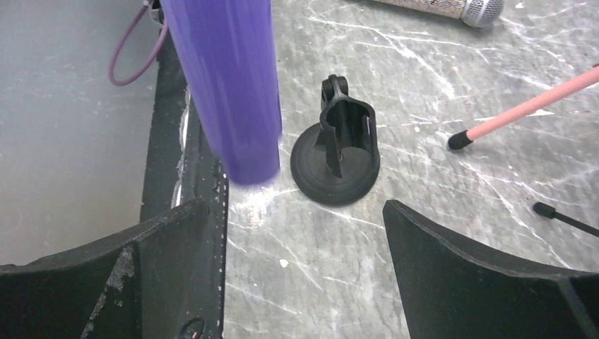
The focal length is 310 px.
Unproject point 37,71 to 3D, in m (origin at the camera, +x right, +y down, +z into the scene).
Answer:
(-0.443, -0.160, 0.502)

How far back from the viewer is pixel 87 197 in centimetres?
42.2

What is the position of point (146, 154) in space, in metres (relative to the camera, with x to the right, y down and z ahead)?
(-0.225, -0.020, 0.433)

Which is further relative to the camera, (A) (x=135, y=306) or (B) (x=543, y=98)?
(B) (x=543, y=98)

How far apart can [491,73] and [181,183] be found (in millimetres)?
454

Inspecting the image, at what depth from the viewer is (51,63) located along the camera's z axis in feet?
1.656

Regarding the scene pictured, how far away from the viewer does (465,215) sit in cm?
36.8

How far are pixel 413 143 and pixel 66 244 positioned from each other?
481mm

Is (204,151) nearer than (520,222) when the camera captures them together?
No

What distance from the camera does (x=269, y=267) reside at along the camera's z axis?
1.222 ft

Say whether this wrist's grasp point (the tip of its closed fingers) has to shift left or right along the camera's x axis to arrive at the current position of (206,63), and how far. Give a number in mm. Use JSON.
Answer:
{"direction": "left", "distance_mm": 24}

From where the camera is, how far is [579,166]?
0.373m

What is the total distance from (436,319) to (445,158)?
338 mm

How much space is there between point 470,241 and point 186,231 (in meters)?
0.104

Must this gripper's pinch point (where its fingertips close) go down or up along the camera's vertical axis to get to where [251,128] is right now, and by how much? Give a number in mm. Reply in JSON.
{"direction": "up", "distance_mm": 33}

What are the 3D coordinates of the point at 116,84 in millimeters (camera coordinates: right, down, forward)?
(-294, -131, 475)

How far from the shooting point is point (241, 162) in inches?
4.67

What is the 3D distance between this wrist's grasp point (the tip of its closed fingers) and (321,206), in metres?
0.243

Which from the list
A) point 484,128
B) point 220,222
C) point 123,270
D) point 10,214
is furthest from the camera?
point 10,214

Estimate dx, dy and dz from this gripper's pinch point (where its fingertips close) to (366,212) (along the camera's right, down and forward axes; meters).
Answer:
(0.082, 0.037, 0.232)

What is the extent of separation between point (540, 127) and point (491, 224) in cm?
14.8

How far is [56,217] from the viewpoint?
1.371ft

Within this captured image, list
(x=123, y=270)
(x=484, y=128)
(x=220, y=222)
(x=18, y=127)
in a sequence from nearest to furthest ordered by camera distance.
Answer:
(x=123, y=270)
(x=484, y=128)
(x=220, y=222)
(x=18, y=127)

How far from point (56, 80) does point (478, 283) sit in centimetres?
63.6

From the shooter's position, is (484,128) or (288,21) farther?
(288,21)

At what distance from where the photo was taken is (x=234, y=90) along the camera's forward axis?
97 millimetres

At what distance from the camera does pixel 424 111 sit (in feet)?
1.363
